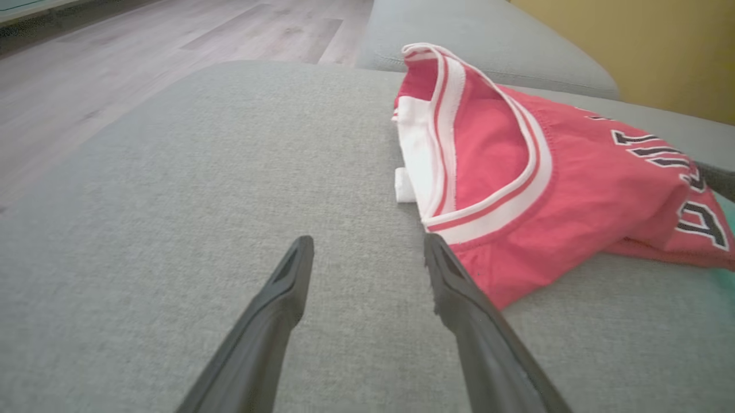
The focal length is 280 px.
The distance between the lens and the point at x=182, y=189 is 195 mm.
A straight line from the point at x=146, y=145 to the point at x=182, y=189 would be 80 mm long.
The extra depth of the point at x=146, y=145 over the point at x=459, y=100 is 38 mm.
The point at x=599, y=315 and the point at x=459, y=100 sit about 156 mm from each other.
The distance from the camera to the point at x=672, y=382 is 132 mm.
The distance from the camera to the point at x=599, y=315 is 150 mm.
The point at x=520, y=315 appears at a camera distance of 149 mm.
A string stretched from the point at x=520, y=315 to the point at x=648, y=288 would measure 88 mm.
